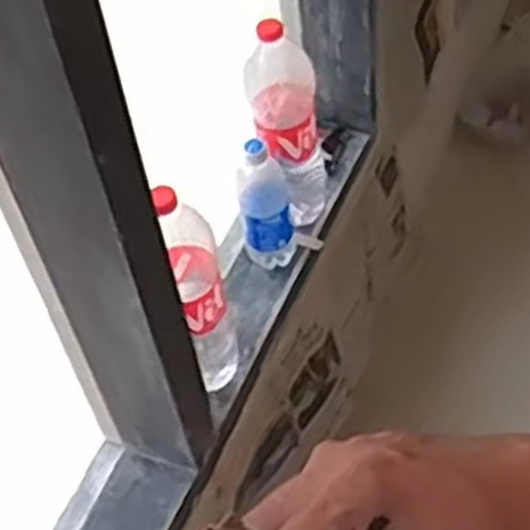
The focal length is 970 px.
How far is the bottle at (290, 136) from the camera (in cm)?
122.6
